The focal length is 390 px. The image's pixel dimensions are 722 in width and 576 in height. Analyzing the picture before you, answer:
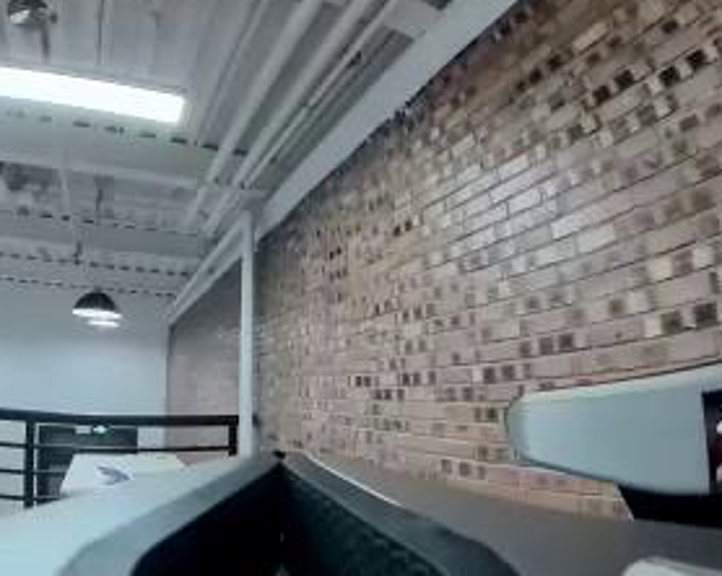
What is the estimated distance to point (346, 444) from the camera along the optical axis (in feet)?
6.050

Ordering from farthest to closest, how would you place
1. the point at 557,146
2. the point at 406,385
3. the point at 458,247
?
1. the point at 406,385
2. the point at 458,247
3. the point at 557,146

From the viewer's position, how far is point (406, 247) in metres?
1.636

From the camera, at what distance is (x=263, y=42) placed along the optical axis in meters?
1.929

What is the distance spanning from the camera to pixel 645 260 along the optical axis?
0.898m

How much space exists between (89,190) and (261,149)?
1894 mm

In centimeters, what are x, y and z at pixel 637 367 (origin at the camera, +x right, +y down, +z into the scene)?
(67.8, 19.4, 89.3)

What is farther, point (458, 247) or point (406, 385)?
point (406, 385)

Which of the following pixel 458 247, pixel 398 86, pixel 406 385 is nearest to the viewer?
pixel 458 247

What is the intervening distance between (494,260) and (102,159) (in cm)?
259.9

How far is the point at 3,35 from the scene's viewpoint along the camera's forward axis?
1.350 meters

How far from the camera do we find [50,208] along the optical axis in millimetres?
3367

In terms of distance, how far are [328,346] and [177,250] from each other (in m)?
3.124

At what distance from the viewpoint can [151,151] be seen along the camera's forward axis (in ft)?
8.294

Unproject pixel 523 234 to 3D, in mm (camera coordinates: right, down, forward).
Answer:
(501, -158, 1196)

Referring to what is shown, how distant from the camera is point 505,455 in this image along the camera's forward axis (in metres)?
1.157

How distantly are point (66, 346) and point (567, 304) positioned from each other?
6.526m

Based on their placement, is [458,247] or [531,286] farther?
[458,247]

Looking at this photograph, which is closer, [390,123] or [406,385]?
[406,385]

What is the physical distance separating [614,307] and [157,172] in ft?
9.119

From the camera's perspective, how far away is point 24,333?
15.456ft

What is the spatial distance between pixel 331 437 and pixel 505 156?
1.520m

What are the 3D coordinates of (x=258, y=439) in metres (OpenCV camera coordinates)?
(-0.735, 1.151, 2.773)
